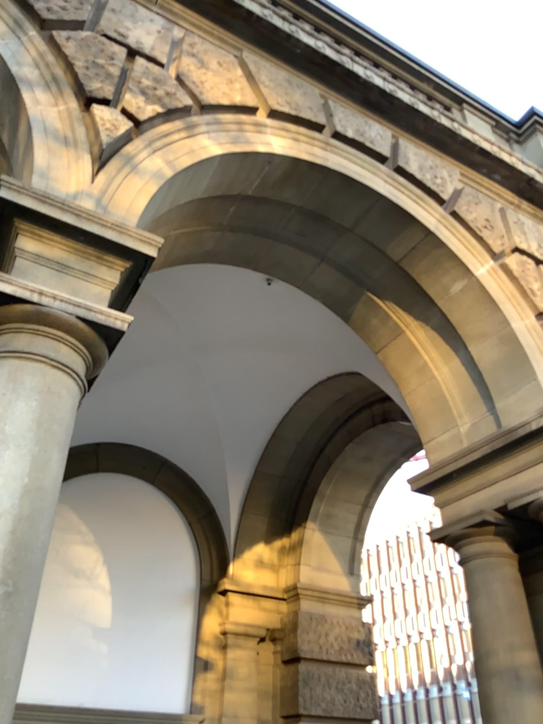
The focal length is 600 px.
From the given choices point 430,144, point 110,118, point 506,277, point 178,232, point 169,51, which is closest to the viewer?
point 110,118

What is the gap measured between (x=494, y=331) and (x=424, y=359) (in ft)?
2.03

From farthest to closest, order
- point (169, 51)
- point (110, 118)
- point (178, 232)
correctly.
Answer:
point (178, 232) > point (169, 51) > point (110, 118)

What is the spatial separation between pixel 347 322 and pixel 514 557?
6.62 ft

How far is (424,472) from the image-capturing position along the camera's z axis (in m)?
4.20

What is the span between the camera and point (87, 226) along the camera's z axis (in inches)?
89.1

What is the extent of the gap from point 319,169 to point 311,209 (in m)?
0.33

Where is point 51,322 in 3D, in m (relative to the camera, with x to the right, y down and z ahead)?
(-0.76, -0.11, 2.08)

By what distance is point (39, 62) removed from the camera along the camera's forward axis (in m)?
2.79

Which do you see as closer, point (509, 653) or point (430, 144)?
point (509, 653)

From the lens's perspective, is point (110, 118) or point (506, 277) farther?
point (506, 277)

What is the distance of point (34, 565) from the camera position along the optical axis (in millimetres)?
1700

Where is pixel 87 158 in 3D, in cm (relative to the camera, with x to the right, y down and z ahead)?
(-78, -84, 257)

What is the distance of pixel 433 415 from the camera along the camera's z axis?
4.29m

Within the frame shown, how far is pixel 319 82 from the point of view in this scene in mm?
3984

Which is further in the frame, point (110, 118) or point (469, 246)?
point (469, 246)

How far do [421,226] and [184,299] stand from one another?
1982 millimetres

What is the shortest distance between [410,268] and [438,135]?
1.04 metres

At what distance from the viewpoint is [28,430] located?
186cm

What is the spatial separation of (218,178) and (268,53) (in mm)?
1100

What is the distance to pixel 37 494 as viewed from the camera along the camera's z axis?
1.79 m

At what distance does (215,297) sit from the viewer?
480 cm

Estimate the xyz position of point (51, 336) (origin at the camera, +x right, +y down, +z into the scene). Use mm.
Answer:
(-757, -62, 2068)
